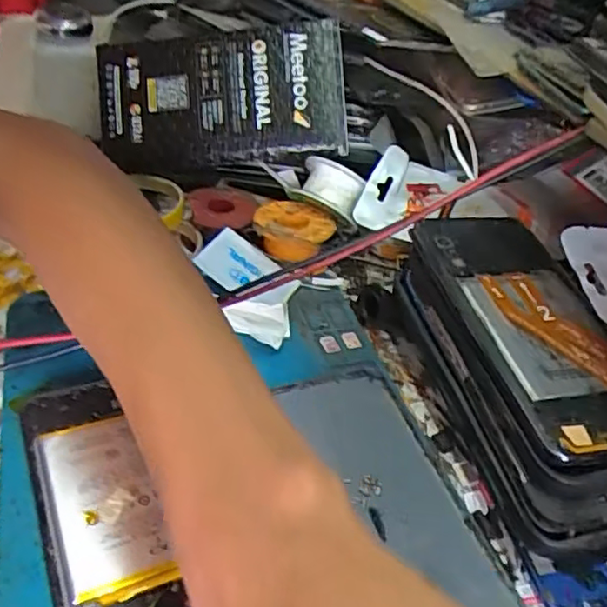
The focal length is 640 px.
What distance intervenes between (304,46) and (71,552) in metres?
0.359

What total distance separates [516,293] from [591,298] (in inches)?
1.83

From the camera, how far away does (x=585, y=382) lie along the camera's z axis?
279 mm

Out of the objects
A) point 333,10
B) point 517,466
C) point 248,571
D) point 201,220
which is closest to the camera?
point 248,571

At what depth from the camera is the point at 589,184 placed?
45.7 centimetres

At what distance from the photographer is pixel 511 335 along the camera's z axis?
11.60 inches

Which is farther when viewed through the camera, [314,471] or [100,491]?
[100,491]

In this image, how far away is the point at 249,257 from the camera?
0.408 meters

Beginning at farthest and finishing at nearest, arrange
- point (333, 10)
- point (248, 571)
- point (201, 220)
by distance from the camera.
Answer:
point (333, 10), point (201, 220), point (248, 571)

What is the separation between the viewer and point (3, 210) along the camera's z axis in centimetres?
28.8

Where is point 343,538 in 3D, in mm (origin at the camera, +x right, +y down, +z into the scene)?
(11, 65, 177)

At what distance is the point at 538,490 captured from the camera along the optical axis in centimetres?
25.8

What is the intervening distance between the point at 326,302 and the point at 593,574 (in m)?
0.209

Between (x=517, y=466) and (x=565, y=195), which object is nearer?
(x=517, y=466)

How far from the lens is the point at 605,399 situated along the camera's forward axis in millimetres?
274

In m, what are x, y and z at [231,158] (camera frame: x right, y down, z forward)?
(-0.051, -0.103, 0.454)

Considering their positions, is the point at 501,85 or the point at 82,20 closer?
the point at 501,85

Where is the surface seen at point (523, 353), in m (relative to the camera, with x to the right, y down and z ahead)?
(0.099, 0.023, 0.288)

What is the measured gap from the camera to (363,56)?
0.511 meters

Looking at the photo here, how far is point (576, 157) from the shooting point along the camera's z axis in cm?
45.9

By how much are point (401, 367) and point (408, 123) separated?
0.710 ft

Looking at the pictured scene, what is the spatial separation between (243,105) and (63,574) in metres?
0.319
